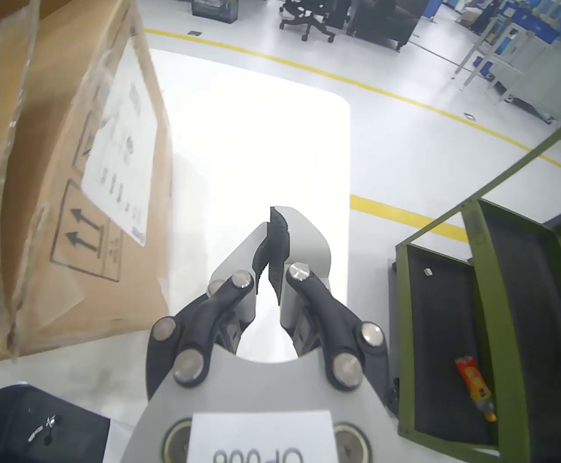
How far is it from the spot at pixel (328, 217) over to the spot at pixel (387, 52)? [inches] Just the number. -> 135.0
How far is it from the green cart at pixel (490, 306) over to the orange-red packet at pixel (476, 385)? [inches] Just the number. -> 16.2
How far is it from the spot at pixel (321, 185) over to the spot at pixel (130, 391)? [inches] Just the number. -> 12.5
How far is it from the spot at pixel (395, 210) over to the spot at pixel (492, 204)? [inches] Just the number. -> 23.8
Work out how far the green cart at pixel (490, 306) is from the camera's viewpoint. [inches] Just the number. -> 18.2
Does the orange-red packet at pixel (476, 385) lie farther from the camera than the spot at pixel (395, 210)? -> Nope.
